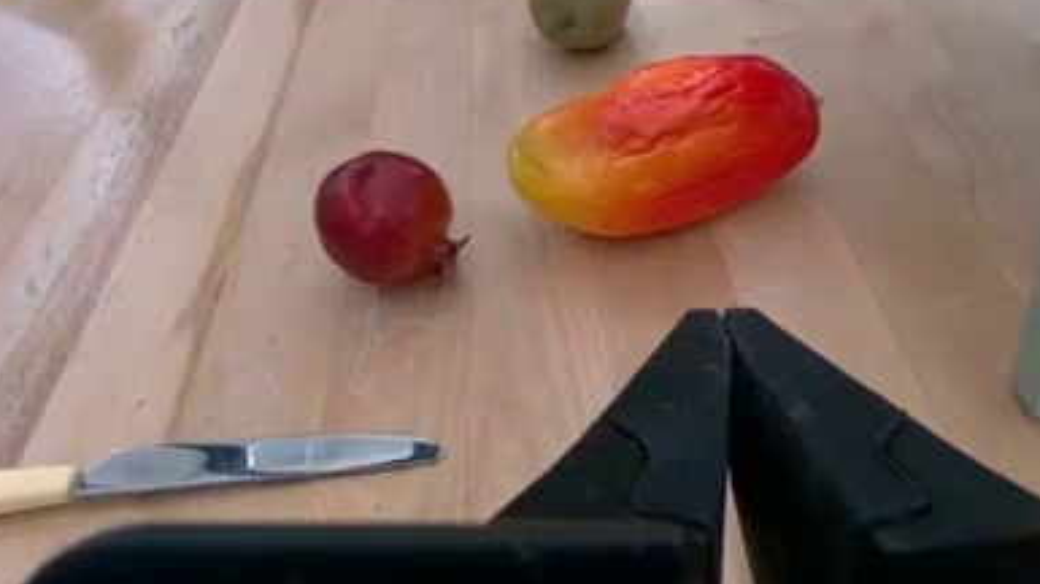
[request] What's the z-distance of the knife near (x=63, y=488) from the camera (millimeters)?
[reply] Its depth is about 257 millimeters.
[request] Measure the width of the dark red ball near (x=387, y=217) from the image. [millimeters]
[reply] I'd put it at 48 millimeters.
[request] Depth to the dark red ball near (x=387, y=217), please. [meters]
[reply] 0.304 meters, roughly.
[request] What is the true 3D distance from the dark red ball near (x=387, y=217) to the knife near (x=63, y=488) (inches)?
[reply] The distance is about 4.9 inches.
